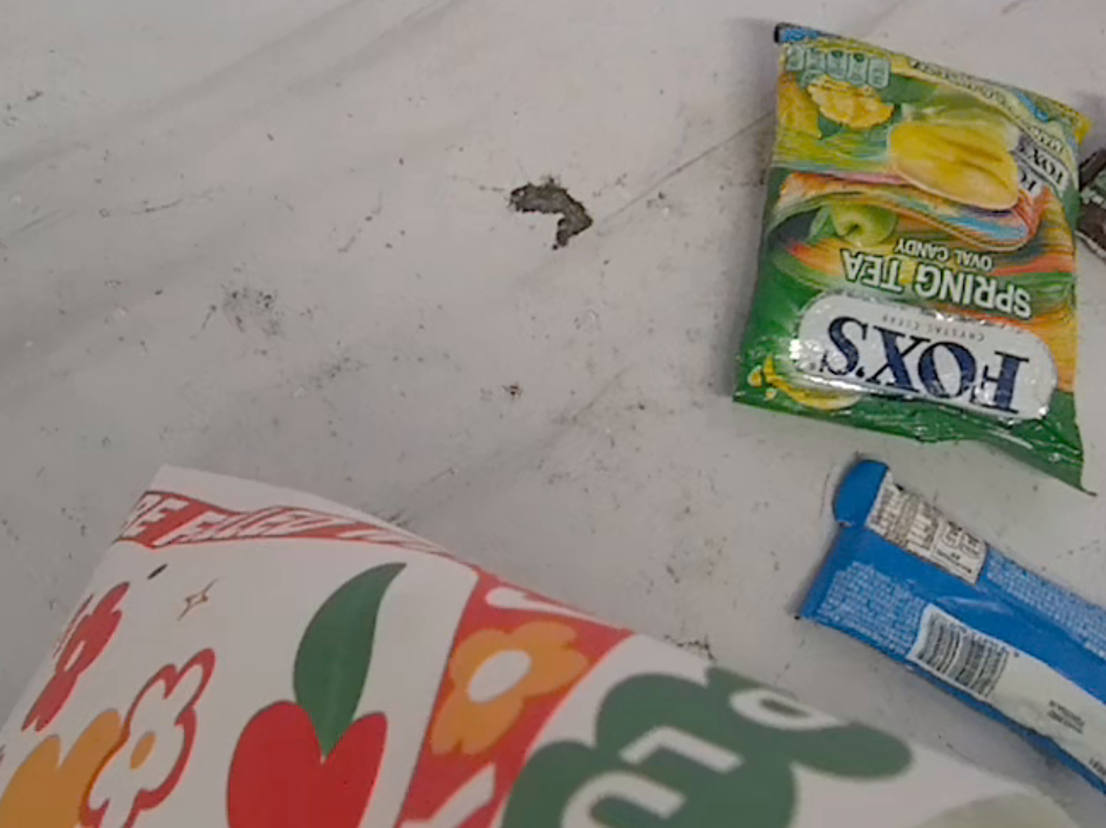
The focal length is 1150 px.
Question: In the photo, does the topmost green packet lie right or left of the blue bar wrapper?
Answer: left

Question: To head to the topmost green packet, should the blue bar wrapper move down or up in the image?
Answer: up

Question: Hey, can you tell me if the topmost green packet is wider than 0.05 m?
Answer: yep

